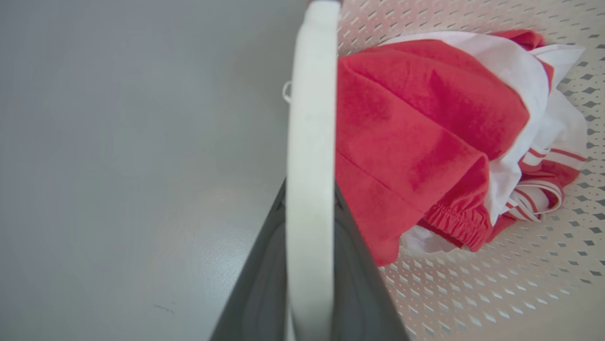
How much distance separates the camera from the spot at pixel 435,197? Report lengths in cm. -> 12 centimeters.
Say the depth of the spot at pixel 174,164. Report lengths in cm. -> 20 centimeters.
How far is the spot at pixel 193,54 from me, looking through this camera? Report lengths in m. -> 0.19 meters.
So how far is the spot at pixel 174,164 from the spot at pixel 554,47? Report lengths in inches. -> 13 inches.
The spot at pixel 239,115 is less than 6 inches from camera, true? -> No.
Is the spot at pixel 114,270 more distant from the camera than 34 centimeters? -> No.
